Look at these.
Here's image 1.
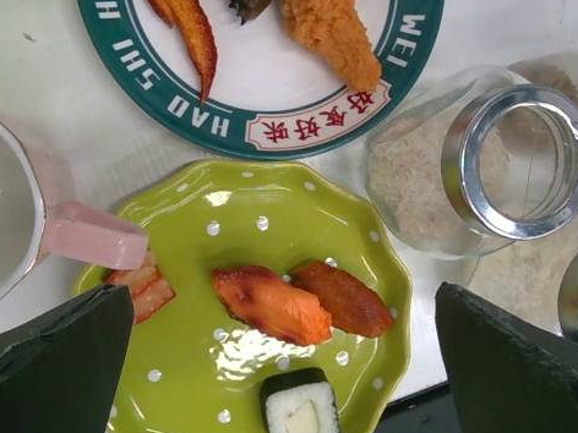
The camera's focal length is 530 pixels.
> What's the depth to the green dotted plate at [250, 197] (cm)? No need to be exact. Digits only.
31
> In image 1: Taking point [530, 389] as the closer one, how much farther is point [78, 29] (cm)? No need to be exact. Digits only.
20
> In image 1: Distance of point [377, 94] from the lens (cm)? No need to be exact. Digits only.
31
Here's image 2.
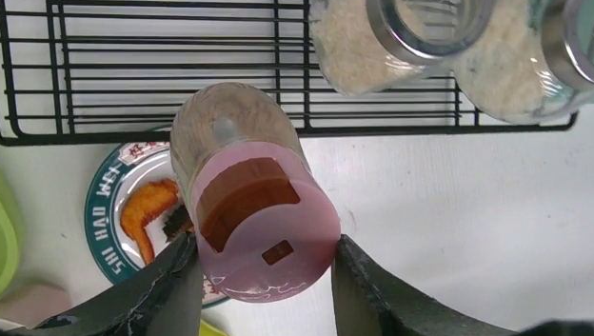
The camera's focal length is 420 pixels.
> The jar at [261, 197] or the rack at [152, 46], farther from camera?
rack
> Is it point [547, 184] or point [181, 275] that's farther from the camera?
point [547, 184]
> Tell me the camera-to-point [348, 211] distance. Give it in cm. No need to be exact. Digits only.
49
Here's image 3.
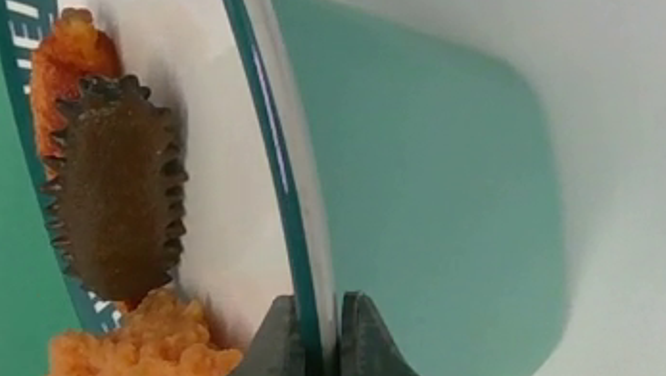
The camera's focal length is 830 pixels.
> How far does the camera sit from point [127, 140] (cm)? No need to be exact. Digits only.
19
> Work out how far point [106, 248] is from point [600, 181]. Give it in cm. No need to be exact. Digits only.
30
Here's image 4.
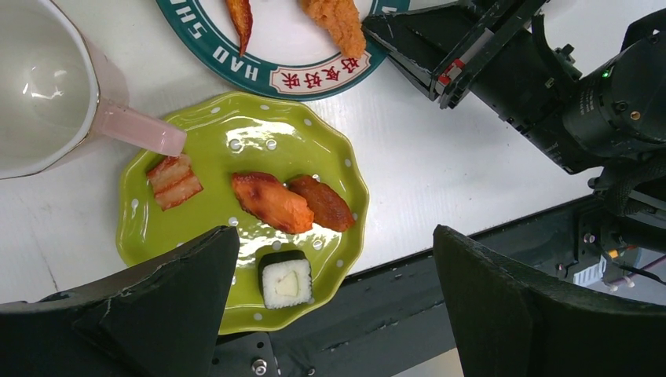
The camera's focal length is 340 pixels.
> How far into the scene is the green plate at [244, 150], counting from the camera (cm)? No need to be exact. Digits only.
27
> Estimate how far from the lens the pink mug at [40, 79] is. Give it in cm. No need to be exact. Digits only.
22
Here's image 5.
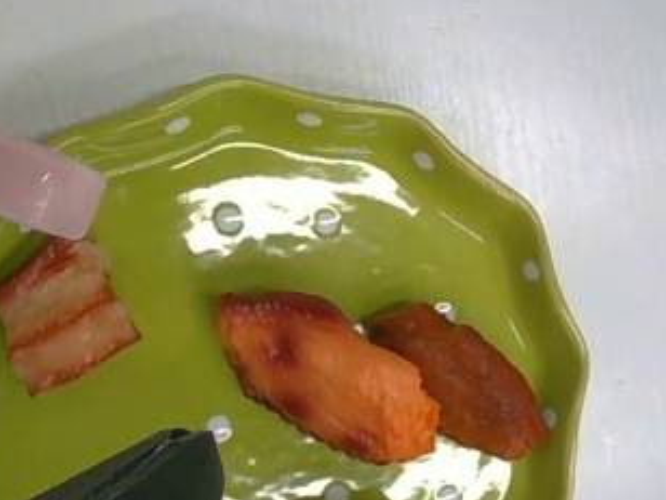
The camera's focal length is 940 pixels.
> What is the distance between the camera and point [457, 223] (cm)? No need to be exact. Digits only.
30
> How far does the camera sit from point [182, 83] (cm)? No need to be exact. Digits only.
29
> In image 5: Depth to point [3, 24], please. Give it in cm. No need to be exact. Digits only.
28
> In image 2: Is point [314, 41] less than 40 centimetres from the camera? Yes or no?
yes
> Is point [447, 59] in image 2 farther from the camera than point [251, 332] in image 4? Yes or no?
no
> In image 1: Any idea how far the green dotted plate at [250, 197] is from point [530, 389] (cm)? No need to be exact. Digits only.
23
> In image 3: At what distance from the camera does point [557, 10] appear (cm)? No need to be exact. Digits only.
43
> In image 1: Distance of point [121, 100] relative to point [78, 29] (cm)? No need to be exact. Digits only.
4
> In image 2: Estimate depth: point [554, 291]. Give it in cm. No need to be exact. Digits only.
56
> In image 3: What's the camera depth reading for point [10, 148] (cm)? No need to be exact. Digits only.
35
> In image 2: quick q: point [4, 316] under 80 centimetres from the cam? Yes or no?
yes
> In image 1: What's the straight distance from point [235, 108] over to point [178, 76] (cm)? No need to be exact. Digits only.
4
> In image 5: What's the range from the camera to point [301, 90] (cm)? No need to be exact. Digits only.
27
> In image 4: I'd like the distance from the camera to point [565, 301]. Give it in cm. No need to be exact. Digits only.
7
